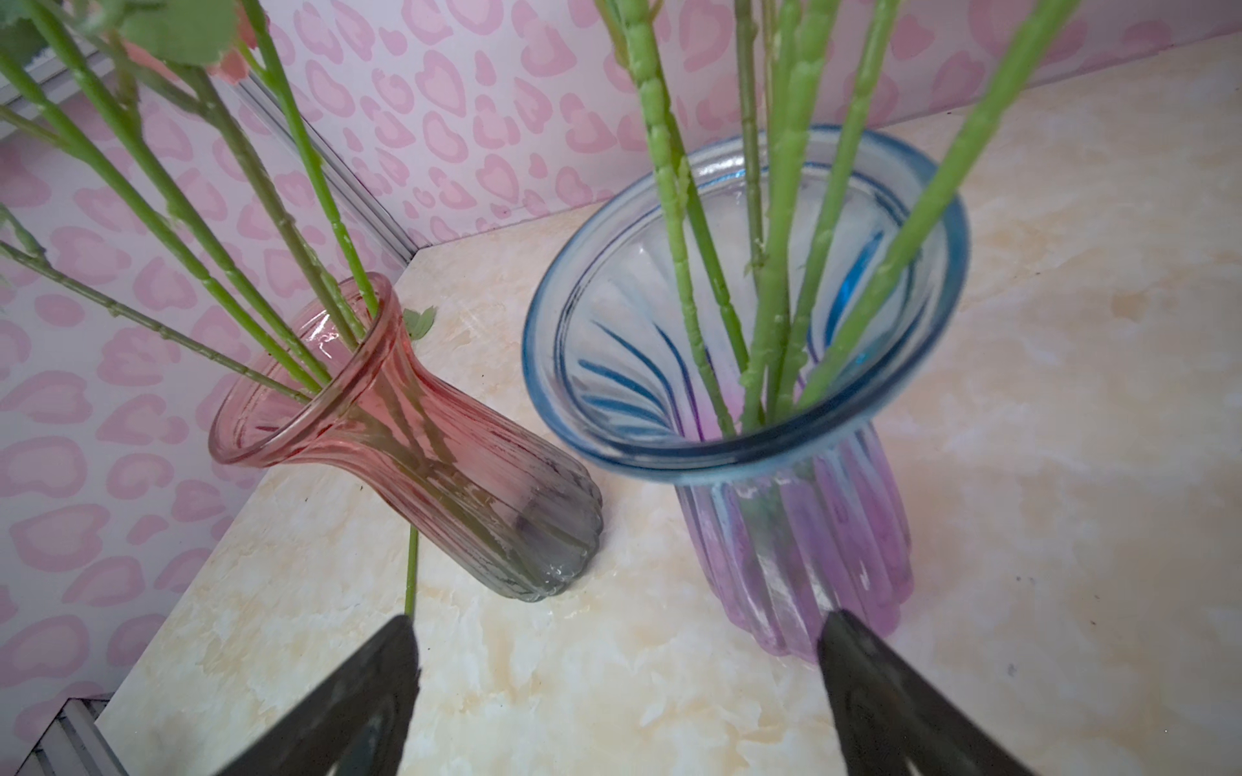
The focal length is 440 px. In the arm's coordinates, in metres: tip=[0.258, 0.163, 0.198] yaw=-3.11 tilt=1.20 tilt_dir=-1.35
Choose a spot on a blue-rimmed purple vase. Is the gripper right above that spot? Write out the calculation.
Blue-rimmed purple vase: at (793, 531)
Where the gripper would land: (773, 714)
Gap right in the picture ≈ 0.039 m
Gap up in the picture ≈ 0.035 m
Picture right, in the arm's axes = (cos(yaw), sin(yaw)) = (cos(-3.11), sin(-3.11)) = (-1.000, -0.032)
Picture up, in the arm's axes = (-sin(yaw), cos(yaw)) = (0.032, -1.000)
Move = gap right * picture right + gap up * picture up = 0.039 * (-1.000, -0.032) + 0.035 * (0.032, -1.000) = (-0.038, -0.036) m
Goal = tip + move = (0.258, 0.163) + (-0.038, -0.036) = (0.220, 0.127) m
Length of the move = sqrt((-0.038)^2 + (-0.036)^2) = 0.052 m
Lined up (within 0.02 m)? 0.052 >= 0.02, so no
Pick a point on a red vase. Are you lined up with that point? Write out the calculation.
Red vase: at (416, 443)
Where the gripper would land: (773, 714)
Gap right in the picture ≈ -0.119 m
Gap up in the picture ≈ 0.096 m
Picture right, in the arm's axes = (cos(yaw), sin(yaw)) = (cos(-3.11), sin(-3.11)) = (-1.000, -0.032)
Picture up, in the arm's axes = (-sin(yaw), cos(yaw)) = (0.032, -1.000)
Move = gap right * picture right + gap up * picture up = -0.119 * (-1.000, -0.032) + 0.096 * (0.032, -1.000) = (0.122, -0.092) m
Goal = tip + move = (0.258, 0.163) + (0.122, -0.092) = (0.380, 0.071) m
Length of the move = sqrt(0.122^2 + (-0.092)^2) = 0.153 m
Lined up (within 0.02 m)? 0.153 >= 0.02, so no
